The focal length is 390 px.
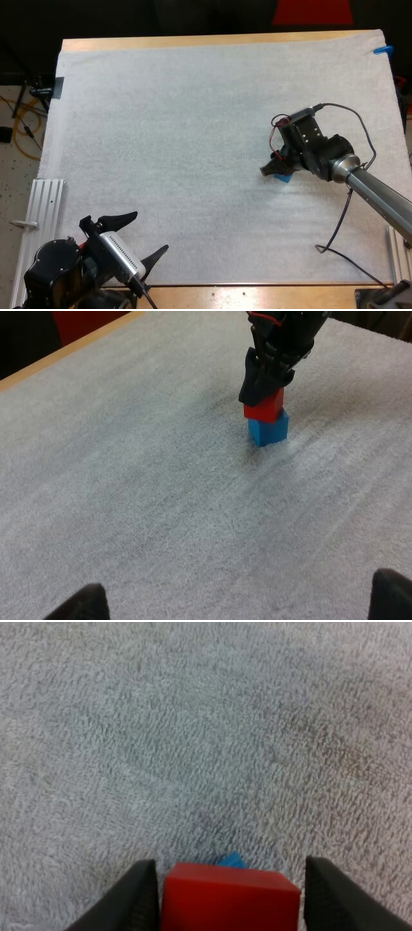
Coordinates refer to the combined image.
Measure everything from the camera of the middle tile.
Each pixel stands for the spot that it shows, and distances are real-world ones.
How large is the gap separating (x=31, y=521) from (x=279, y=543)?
10.34 inches

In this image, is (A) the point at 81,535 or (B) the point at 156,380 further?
(B) the point at 156,380

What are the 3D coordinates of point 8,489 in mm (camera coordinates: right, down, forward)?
(-235, 20, 452)

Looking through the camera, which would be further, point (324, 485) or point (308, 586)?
point (324, 485)

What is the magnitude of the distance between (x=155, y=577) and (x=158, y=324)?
0.44 metres

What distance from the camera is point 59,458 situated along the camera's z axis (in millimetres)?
477

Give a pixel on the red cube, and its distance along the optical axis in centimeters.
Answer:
(265, 407), 41.6 centimeters

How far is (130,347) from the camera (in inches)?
24.03

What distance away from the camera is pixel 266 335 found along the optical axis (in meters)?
0.35

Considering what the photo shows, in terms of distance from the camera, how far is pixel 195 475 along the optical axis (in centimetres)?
44.1

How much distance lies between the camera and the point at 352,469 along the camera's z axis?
1.387ft

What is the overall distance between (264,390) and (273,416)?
0.04m

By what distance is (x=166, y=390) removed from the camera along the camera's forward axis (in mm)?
541

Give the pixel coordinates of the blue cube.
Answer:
[268,431]

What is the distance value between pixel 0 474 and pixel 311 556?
0.36m

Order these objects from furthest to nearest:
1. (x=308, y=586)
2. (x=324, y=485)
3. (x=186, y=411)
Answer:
(x=186, y=411), (x=324, y=485), (x=308, y=586)

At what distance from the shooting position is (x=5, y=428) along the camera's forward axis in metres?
0.52

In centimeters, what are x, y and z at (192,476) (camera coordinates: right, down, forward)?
(-2.5, 0.5, 44.1)

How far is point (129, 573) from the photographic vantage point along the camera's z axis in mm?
371
